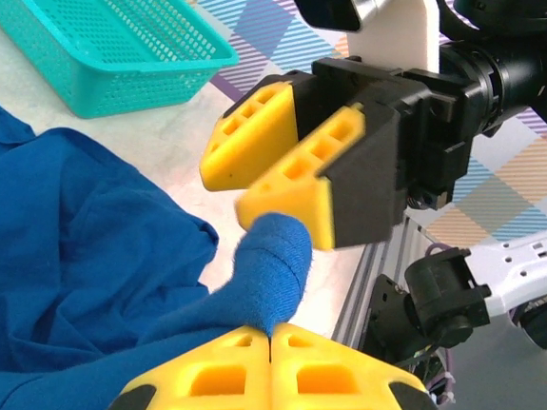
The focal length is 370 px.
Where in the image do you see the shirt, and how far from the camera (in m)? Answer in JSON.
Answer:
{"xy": [83, 240], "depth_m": 0.334}

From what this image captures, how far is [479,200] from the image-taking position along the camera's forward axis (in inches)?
26.28

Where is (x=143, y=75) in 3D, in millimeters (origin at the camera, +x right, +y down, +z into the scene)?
(-155, -154, 440)

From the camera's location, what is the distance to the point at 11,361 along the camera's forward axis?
251 mm

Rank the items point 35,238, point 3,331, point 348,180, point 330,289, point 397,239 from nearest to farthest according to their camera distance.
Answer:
1. point 348,180
2. point 3,331
3. point 35,238
4. point 330,289
5. point 397,239

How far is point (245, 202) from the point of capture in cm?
14.2

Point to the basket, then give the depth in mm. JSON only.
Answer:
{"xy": [111, 68], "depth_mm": 380}

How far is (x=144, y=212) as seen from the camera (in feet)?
1.202

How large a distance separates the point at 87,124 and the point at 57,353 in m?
0.295

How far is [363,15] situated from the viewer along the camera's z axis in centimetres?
14.9

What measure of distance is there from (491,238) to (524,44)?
1.900 feet

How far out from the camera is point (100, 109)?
1.503 feet

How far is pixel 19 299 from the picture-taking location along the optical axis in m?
0.277

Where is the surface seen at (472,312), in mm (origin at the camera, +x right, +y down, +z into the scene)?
(198, 107, 373)

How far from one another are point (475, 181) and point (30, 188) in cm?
65.7

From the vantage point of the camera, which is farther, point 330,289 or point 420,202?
point 330,289

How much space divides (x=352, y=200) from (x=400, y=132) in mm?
37

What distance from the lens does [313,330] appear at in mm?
434

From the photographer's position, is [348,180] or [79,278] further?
[79,278]
